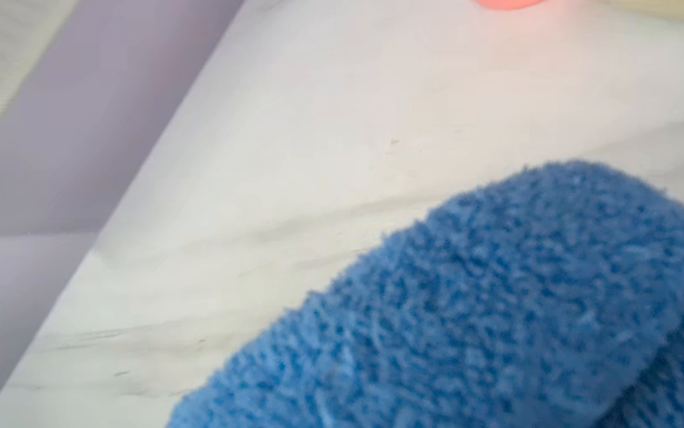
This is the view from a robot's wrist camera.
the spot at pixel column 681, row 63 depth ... 25.0 cm
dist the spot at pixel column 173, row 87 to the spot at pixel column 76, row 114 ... 10.0 cm
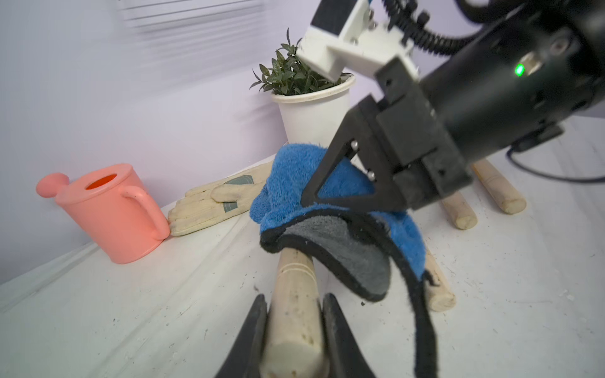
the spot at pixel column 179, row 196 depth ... 48.8 cm
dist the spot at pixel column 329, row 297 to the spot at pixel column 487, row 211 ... 30.2 cm
